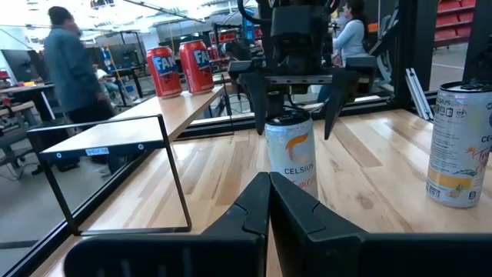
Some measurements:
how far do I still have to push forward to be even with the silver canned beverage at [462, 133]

17.7 centimeters

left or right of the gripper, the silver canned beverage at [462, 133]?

right

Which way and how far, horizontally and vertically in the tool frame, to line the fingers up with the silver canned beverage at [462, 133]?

right by 23.9 centimeters; down by 3.5 centimeters

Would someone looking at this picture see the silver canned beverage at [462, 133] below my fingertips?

no

